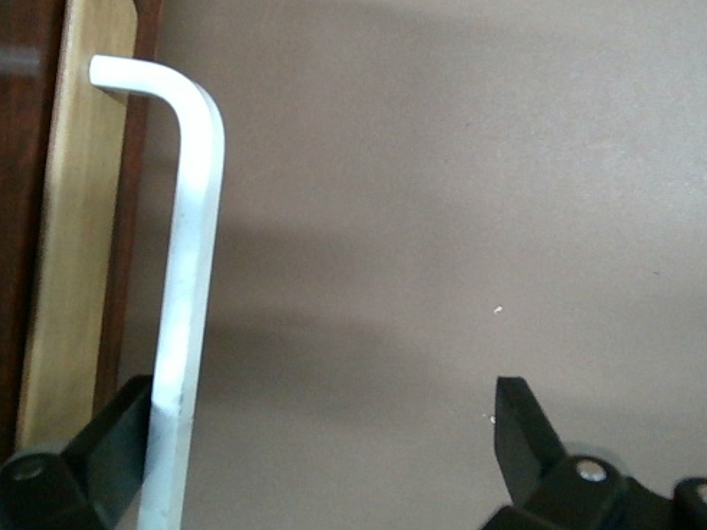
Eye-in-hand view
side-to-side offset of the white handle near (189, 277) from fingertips left by 3.1 cm
